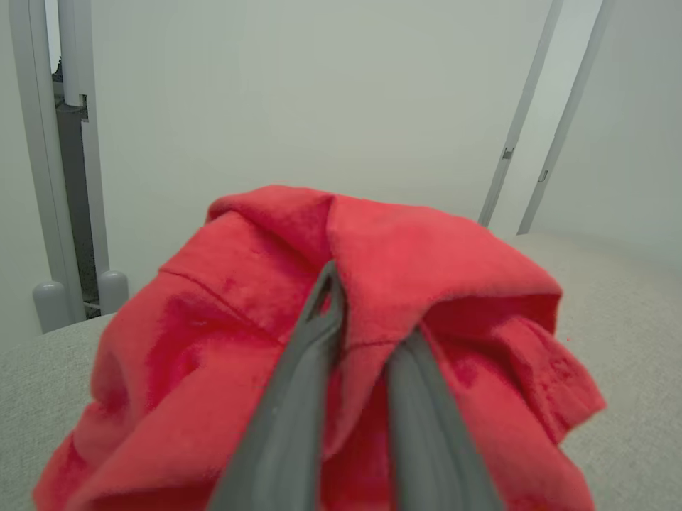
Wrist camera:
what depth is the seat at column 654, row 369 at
Approximately 0.301 meters
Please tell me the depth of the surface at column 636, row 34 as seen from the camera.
Approximately 0.745 meters
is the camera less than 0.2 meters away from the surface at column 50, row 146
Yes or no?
No
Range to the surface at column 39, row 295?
Approximately 0.514 meters
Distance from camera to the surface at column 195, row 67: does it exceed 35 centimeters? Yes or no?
Yes
